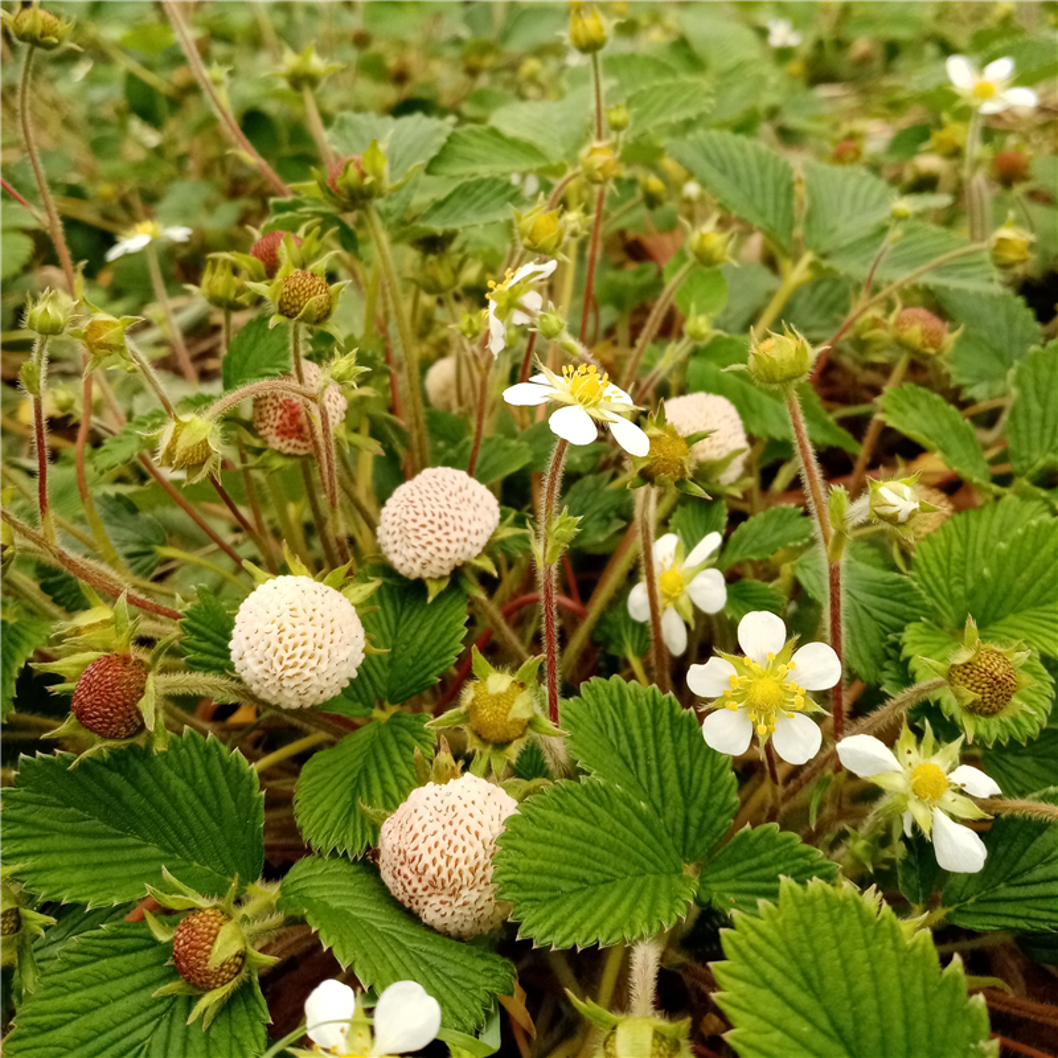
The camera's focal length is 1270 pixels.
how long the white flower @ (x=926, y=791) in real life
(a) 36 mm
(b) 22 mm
b
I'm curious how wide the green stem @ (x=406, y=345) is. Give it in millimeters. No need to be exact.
2 mm
